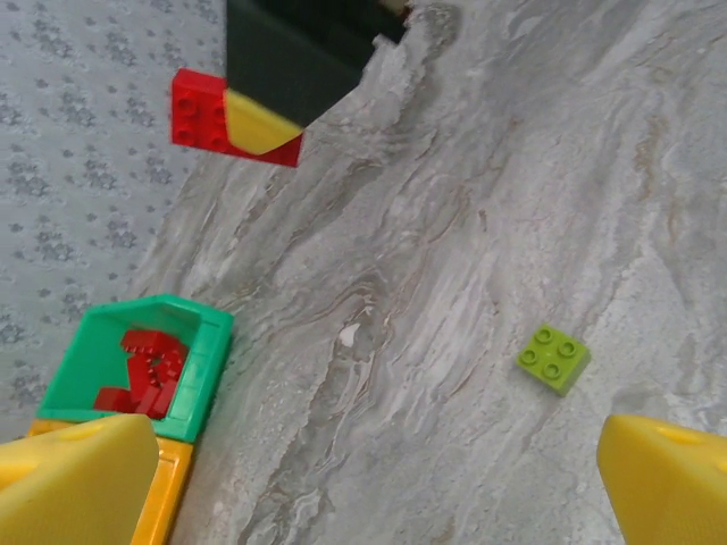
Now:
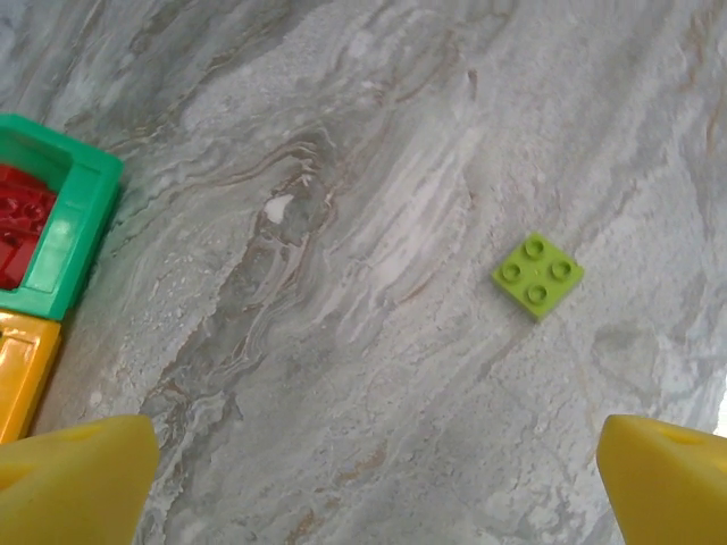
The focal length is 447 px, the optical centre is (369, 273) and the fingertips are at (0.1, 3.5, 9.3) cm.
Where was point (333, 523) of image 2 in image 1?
out of view
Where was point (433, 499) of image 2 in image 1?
out of view
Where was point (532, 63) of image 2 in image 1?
[524, 198]
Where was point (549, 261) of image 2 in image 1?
[556, 343]
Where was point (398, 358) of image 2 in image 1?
[454, 441]
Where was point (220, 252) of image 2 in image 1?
[308, 375]
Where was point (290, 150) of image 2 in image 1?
[354, 290]
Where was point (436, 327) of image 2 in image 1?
[482, 412]
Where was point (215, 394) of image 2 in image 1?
[311, 492]
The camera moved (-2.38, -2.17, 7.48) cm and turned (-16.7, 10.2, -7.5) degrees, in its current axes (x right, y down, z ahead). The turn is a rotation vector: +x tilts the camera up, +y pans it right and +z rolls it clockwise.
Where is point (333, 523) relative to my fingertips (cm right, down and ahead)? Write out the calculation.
Same point in image 1: out of view, so can't triangulate
Estimated depth ≈ 23.1 cm
Right of the camera ≈ -1.9 cm
Down from the camera ≈ 13.1 cm
From the fingertips = (right, down, depth) − fingertips = (-1.9, 13.1, 23.1) − (0.1, 3.5, 9.3) = (-2.0, 9.6, 13.8) cm
Between the fingers? no
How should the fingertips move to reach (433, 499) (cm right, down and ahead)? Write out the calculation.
Same point in image 1: out of view, so can't triangulate
Estimated depth ≈ 22.0 cm
Right of the camera = (x − centre x) × depth / focal length = (433 − 369) × 22.0 / 447 = 3.1 cm
Down from the camera = (y − centre y) × depth / focal length = (499 − 273) × 22.0 / 447 = 11.1 cm
From the fingertips = (right, down, depth) − fingertips = (3.1, 11.1, 22.0) − (0.1, 3.5, 9.3) = (3.0, 7.6, 12.7) cm
Between the fingers? no
